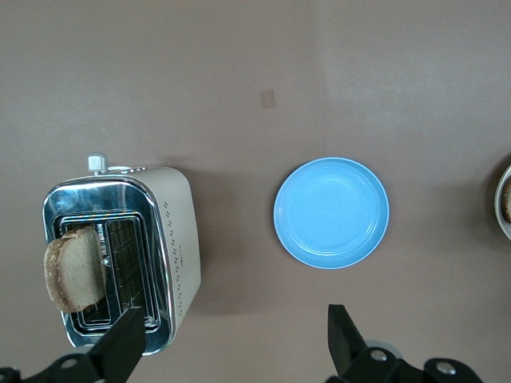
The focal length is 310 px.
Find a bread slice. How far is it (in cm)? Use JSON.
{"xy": [73, 274], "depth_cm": 36.9}
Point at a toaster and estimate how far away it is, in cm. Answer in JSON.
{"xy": [139, 207], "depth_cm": 37.9}
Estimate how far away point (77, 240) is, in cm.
37.7
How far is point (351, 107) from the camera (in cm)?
52.6
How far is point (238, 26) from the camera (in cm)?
51.1
